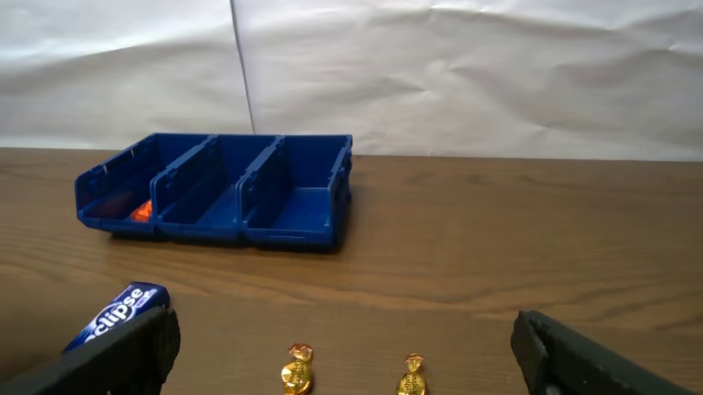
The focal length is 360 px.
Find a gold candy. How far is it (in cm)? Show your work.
Position in the image: (297, 373)
Edges: (282, 369), (310, 369)
Size in pixels = 310 - 282 = 28 px
Real size: about 2.0 cm
Distance = focal length * real size / size in pixels = 360 * 2.0 / 28 = 25.7 cm
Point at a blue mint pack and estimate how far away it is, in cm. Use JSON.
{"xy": [145, 295], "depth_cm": 31.5}
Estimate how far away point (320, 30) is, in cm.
52.4
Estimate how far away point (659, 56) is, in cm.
47.1
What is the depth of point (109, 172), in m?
0.437
